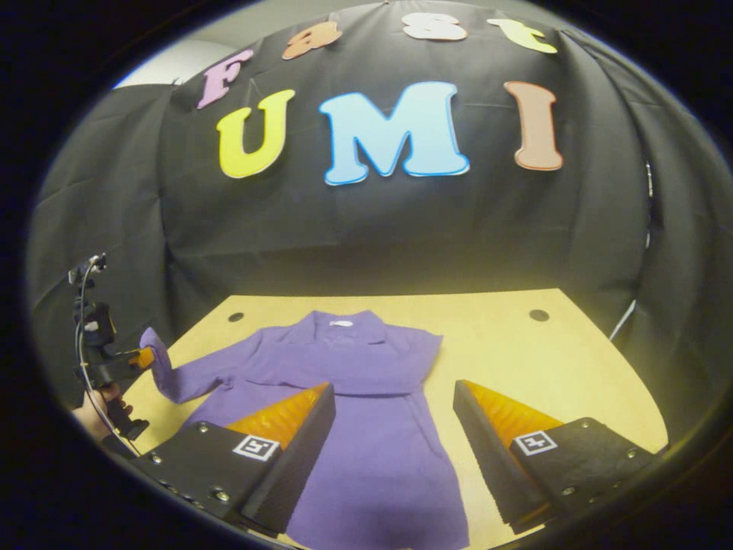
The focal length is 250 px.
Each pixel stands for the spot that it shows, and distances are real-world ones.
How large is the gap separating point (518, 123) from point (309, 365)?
0.762 metres

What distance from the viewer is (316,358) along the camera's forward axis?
0.455 m

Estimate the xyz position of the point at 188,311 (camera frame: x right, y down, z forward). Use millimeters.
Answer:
(-707, 152, 771)

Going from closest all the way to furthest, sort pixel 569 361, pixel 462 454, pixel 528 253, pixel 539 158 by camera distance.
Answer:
pixel 462 454, pixel 569 361, pixel 539 158, pixel 528 253

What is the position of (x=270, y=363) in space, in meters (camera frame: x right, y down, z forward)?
(-0.202, 0.202, 0.450)

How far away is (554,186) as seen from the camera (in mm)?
445

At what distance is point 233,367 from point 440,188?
2.110 feet

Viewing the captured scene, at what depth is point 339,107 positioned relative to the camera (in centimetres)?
49.0

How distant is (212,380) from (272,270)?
432 millimetres

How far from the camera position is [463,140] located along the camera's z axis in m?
0.447

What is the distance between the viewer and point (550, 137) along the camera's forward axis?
0.380 meters

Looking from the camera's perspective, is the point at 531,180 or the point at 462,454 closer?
the point at 462,454

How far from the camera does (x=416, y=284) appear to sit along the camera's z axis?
0.647 m

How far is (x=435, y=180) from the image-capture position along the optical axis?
50.9 centimetres

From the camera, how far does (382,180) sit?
21.34 inches

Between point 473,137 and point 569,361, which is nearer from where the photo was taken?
point 569,361

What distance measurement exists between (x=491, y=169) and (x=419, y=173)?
170mm

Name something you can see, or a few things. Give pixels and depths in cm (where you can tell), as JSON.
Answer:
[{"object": "cuff", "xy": [158, 363]}, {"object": "wooden table", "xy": [550, 359], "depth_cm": 32.4}, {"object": "purple button-front garment", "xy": [375, 450], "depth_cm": 23.1}]
